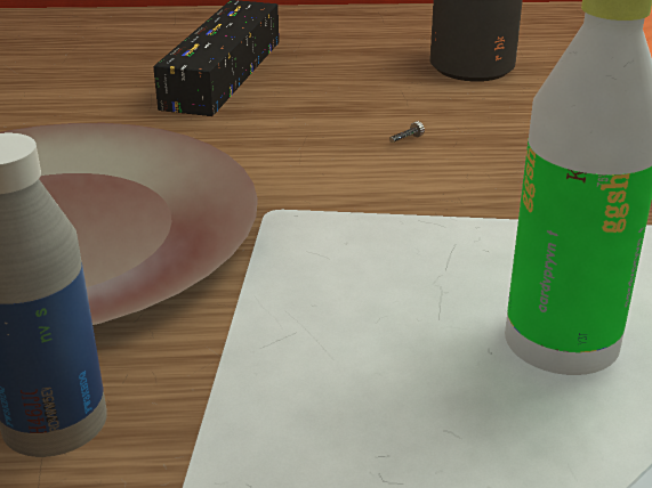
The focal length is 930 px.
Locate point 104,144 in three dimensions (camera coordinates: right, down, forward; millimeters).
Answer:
(-164, -74, 692)

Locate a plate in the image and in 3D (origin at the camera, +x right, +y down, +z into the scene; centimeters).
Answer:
[115, 203], at (-14.2, -2.7, 63.3)

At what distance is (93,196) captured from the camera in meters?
0.641

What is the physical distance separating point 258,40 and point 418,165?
0.244 m

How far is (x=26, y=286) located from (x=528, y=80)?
56.3cm

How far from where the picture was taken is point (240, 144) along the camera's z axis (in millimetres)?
722

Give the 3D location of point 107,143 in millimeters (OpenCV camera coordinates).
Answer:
(-161, -75, 692)

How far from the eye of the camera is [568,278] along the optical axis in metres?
0.454

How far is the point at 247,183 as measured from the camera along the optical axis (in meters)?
0.629

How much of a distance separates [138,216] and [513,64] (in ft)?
1.284

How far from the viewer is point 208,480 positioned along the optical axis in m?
0.423

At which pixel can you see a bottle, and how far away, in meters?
(27, 301), 0.393 meters

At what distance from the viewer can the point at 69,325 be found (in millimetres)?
411

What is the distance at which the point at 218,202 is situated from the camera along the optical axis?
61.6 cm

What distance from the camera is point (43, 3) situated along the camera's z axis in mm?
1007

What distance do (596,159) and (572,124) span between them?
0.019 metres
